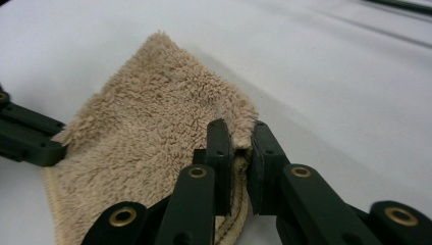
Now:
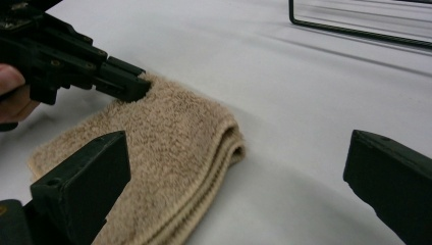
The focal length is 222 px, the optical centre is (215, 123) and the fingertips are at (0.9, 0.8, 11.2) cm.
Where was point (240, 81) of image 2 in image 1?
[287, 71]
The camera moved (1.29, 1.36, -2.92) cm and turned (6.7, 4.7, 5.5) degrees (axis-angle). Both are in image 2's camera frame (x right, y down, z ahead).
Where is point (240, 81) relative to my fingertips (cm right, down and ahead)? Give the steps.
In image 1: (287, 71)
Lens distortion: small
Corrected for the turn = (287, 71) rotated by (-6.7, -4.7, -5.5) degrees = (262, 93)
Shift in x = 262 - 240 = 22 px
Pixels from centre = 262 - 215 = 47 px
Depth = (focal length · move right - pixels from centre · move ahead) / shift = (222 · 1.29 - 47 · (-2.92)) / 22 = (286.38 - (-137.24)) / 22 = 423.62 / 22 = 19.3 cm
Right of the camera = (x - centre x) · depth / focal length = (240 - 215) · 19.3 / 222 = 2.2 cm
Down from the camera = (y - centre y) · depth / focal length = (81 - 123) · 19.3 / 222 = -3.7 cm
Offset = (right, down, depth) - fingertips = (2.2, -3.7, 19.3) - (0.9, 0.8, 11.2) = (1.3, -4.5, 8.1) cm
Between the fingers? no
